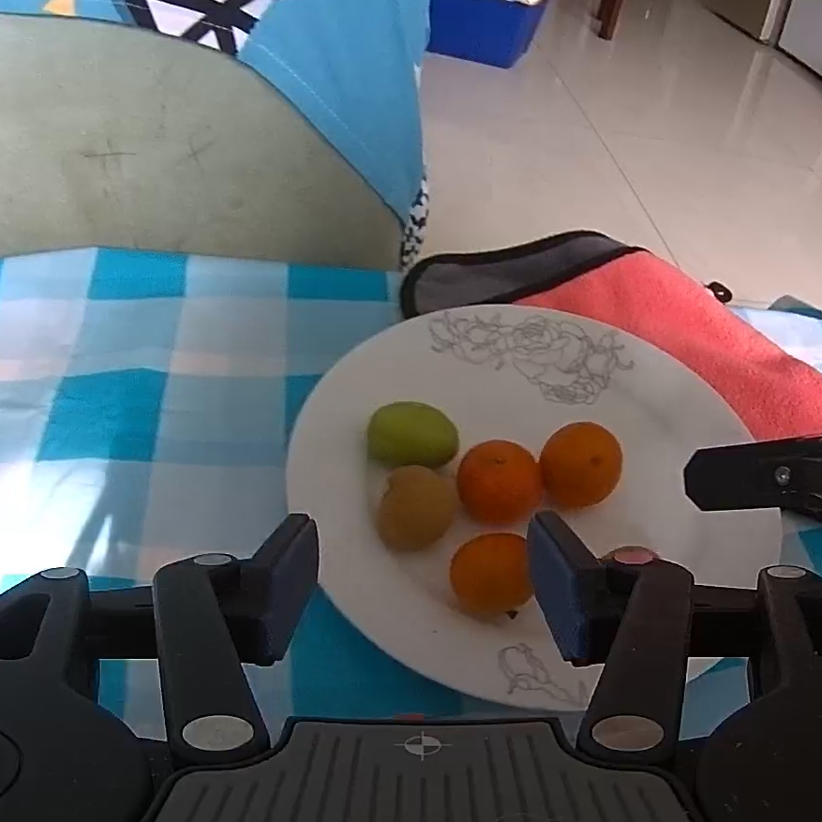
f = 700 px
If I flick the cloth at (93, 409) sideways toward whichever left-or-right border of the image is farthest, does it go right or left?
A. left
B. right
Answer: B
To keep the part of the cloth at (93, 409) in the shot while discarding one half, right or left, which half goes?
A. right
B. left
Answer: A
